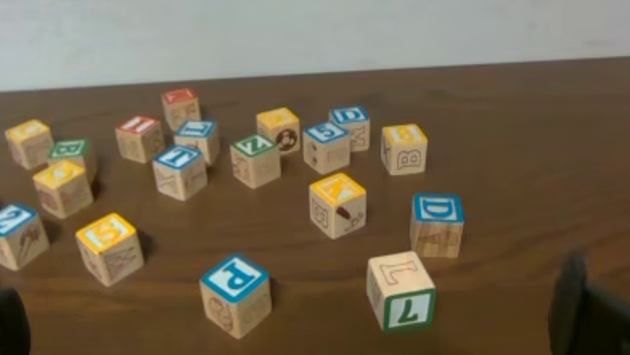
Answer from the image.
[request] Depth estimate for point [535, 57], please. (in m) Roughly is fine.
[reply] 0.64 m
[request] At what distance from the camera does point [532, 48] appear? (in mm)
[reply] 636 mm
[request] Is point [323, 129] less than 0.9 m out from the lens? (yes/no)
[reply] Yes
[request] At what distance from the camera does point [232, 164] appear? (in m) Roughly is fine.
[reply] 0.46 m
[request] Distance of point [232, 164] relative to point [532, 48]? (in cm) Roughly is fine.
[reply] 41 cm
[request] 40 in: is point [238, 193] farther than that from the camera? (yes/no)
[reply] No
